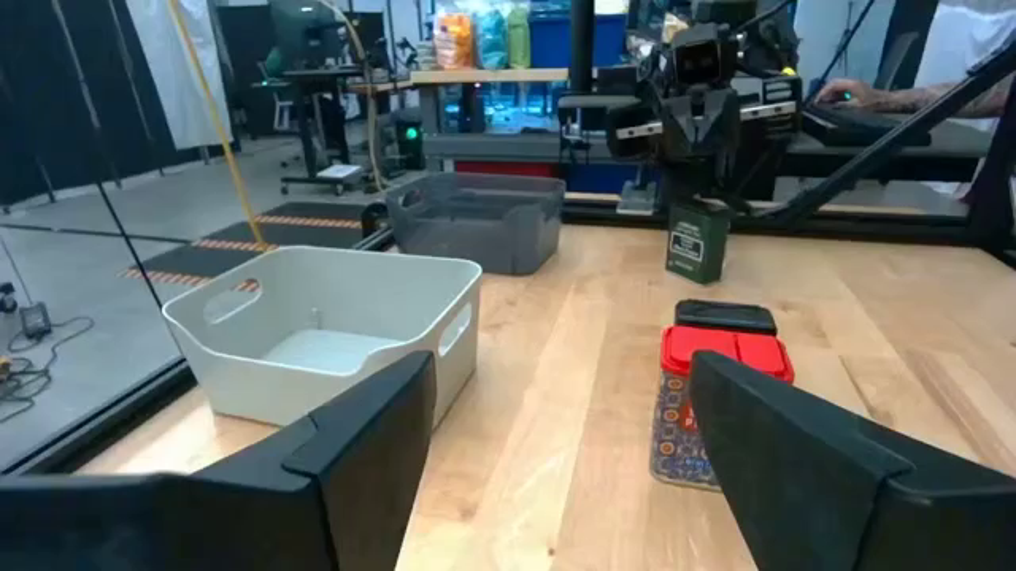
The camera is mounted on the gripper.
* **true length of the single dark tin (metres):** 0.085
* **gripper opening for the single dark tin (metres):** 0.057
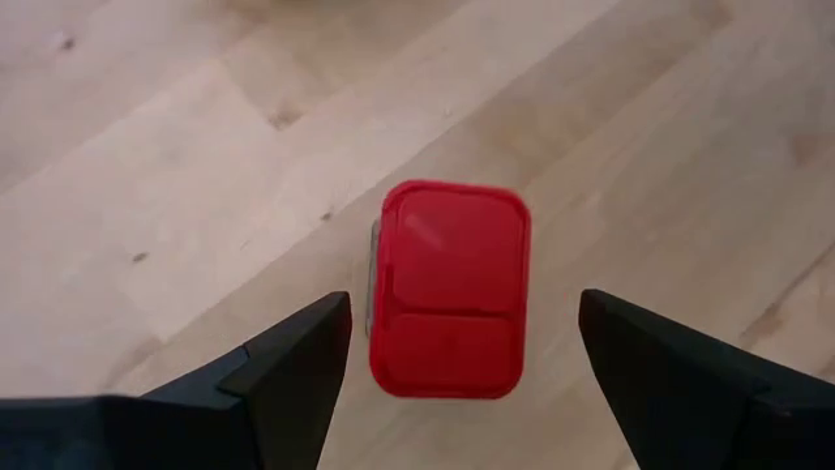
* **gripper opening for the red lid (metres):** 0.047
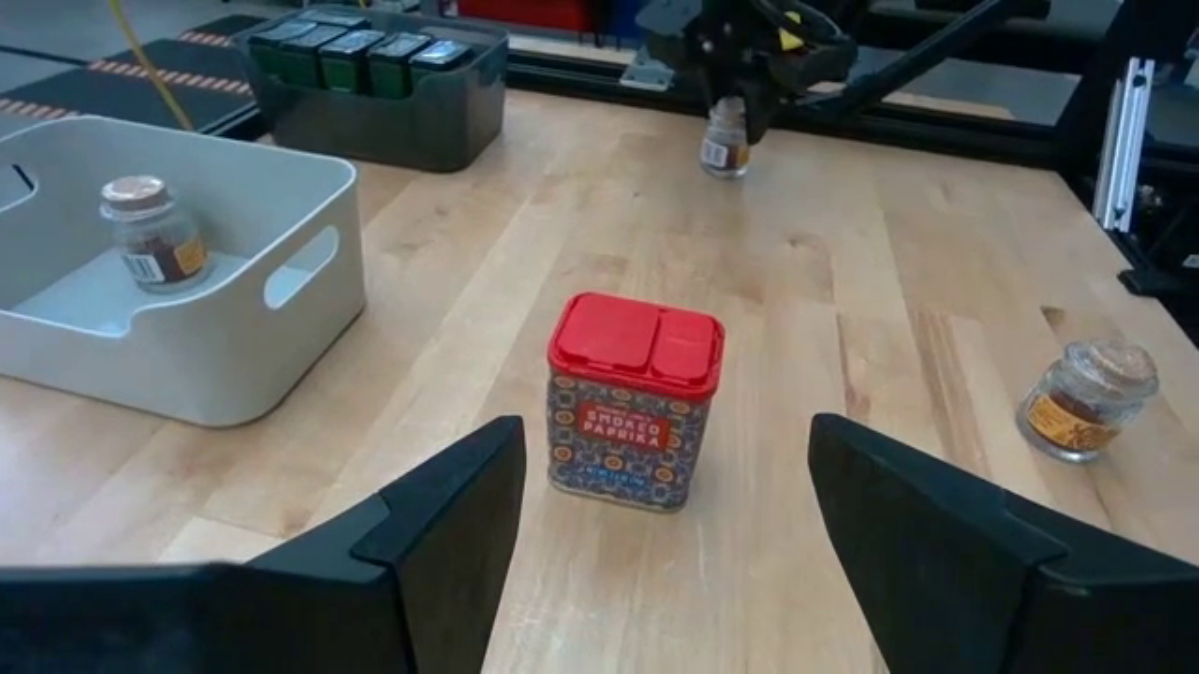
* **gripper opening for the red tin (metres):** 0.062
